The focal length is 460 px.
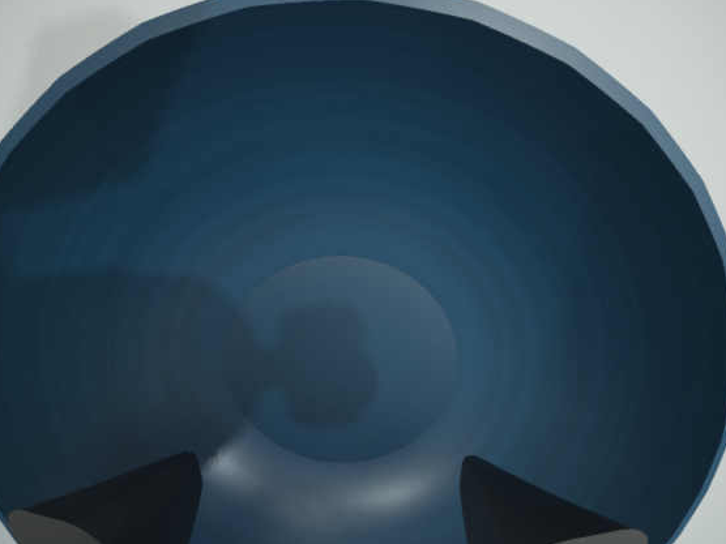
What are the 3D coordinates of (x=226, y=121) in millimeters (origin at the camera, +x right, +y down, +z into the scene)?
(-28, -31, 88)

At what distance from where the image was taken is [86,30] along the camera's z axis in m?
0.111

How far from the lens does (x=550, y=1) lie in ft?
0.368

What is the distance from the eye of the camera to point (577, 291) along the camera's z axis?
4.28 inches

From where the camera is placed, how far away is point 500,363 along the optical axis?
0.441 feet

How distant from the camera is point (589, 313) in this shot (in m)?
0.109

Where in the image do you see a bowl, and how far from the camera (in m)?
(345, 279), 0.130 m

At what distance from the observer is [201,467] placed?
5.34 inches

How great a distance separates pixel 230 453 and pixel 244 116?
0.109m

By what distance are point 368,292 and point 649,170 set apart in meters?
0.083

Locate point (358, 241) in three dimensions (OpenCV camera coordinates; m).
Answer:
(-0.001, -0.008, 0.126)

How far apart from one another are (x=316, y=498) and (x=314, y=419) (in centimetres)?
3.2

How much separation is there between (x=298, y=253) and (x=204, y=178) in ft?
0.118

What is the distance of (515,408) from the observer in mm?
133

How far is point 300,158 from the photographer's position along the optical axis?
105 millimetres
